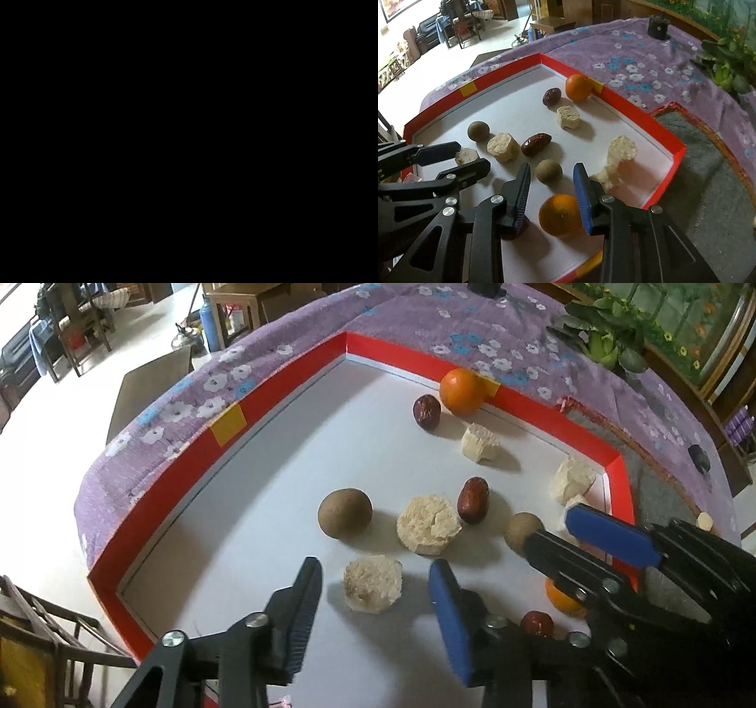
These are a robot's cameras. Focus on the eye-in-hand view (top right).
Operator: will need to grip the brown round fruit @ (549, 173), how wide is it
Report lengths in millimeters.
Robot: 21 mm.
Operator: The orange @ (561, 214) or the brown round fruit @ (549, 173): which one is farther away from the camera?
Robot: The brown round fruit.
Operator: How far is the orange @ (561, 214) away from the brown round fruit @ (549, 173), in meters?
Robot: 0.036 m.
